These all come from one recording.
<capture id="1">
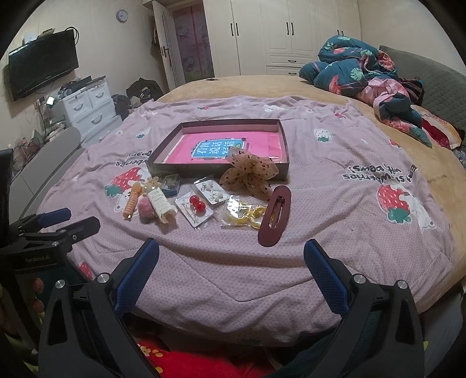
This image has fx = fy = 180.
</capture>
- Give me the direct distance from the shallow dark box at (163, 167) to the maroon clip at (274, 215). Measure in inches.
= 9.7
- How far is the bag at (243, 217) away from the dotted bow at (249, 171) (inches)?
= 3.3
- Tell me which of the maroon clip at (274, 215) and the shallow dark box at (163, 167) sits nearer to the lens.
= maroon clip
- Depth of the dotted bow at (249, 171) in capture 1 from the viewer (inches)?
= 12.0
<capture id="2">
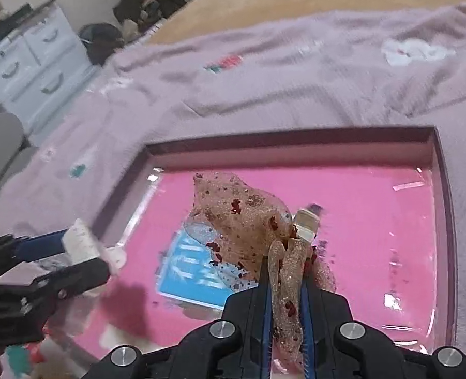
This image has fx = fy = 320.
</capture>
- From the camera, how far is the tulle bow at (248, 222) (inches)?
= 5.3
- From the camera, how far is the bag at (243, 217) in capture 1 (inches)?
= 10.4
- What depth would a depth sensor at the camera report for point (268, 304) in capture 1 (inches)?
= 7.1
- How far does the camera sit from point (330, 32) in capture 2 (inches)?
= 16.6
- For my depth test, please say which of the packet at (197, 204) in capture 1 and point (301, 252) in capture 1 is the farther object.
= packet at (197, 204) in capture 1
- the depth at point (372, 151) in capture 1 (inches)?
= 14.0
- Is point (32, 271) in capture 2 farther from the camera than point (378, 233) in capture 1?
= yes
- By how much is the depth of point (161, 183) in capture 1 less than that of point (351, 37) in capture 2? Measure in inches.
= 2.1
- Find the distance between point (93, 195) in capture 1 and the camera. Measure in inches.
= 14.0
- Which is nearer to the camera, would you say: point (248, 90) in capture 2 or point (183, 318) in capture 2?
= point (183, 318) in capture 2
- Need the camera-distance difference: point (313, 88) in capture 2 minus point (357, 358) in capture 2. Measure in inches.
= 10.8
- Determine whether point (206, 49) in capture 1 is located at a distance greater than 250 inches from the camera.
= no
